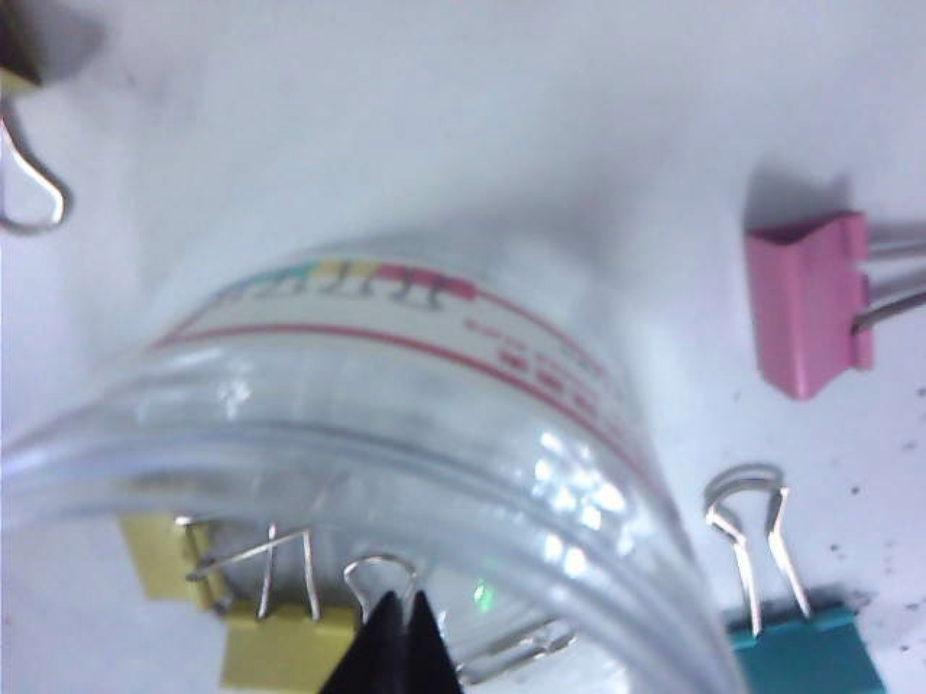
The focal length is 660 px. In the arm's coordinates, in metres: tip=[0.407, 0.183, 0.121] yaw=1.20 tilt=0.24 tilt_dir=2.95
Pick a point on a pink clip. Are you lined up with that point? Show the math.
Pink clip: pixel (808, 285)
Where the gripper would land: (434, 490)
Offset right in the image ≈ 0.056 m
Offset up in the image ≈ 0.044 m
Image right, in the arm's axes = (cos(yaw), sin(yaw)) = (cos(1.20), sin(1.20)) = (0.362, 0.932)
Image up, in the arm's axes = (-sin(yaw), cos(yaw)) = (-0.932, 0.362)
Move = offset right * image right + offset up * image up = 0.056 * (0.362, 0.932) + 0.044 * (-0.932, 0.362) = (-0.021, 0.068) m
Target = tip + move = (0.407, 0.183) + (-0.021, 0.068) = (0.386, 0.251) m
Distance to move = sqrt((-0.021)^2 + 0.068^2) = 0.071 m
Lined up (within 0.02 m)? 0.071 >= 0.02, so no
